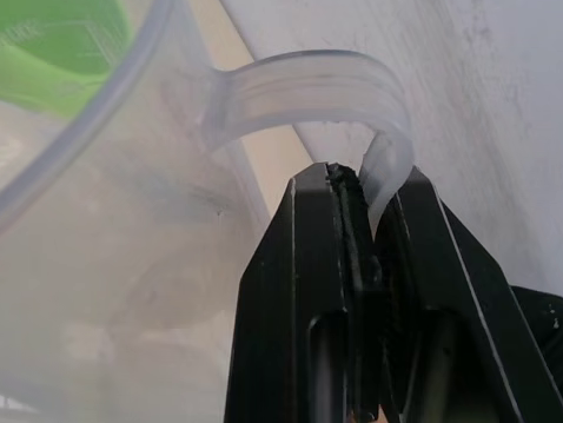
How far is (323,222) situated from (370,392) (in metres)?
0.03

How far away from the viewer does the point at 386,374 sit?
6.7 centimetres

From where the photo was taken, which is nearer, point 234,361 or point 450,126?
point 234,361

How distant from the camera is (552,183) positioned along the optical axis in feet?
2.27

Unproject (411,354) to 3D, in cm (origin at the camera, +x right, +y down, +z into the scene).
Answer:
(1.8, 1.9, 6.2)

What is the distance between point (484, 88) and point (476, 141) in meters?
0.08

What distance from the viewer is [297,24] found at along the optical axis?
629 millimetres

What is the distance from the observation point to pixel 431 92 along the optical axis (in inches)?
25.56

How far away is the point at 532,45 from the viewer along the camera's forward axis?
0.59m

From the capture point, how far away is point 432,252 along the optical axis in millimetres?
63

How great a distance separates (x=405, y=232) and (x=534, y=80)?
66.9 centimetres

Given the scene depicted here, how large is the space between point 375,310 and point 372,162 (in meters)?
0.02

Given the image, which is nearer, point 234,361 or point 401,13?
point 234,361

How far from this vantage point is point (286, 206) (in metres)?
0.07

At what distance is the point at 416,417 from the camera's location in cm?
6.6

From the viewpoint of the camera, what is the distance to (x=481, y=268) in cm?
6.2

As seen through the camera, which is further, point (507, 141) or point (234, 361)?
point (507, 141)

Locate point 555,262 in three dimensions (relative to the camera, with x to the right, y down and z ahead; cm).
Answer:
(46.5, 8.6, 76.4)

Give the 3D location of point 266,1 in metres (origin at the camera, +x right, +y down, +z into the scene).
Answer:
(-0.021, -0.285, 0.620)

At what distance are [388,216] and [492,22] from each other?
63.2cm

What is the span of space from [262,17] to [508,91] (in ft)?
1.18
